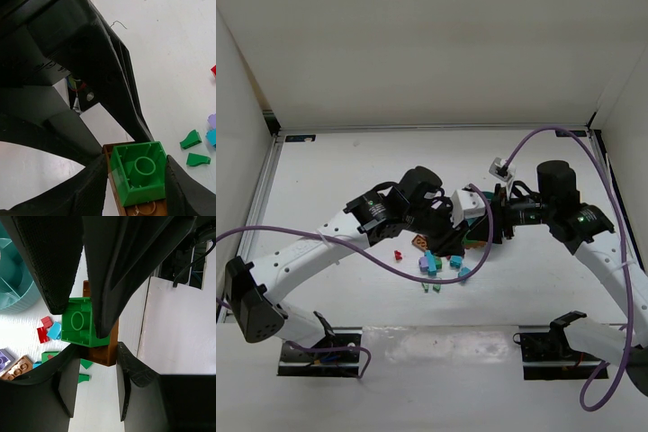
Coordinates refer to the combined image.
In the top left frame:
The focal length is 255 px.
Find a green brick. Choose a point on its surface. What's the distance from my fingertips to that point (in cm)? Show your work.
Where the fingertips would meet: pixel (135, 160), depth ≈ 14.9 cm
Green brick: pixel (139, 170), depth ≈ 15.7 cm
Forward = object depth − fingertip depth = 15.7 − 14.9 = 0.8 cm
Right of the fingertips ≈ 0.2 cm
Down from the fingertips ≈ 0.7 cm
Distance = √(forward² + right² + down²) = √(0.8² + 0.2² + 0.7²) = 1.1 cm
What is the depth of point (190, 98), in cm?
44.0
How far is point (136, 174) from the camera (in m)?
0.147
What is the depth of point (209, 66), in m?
0.440
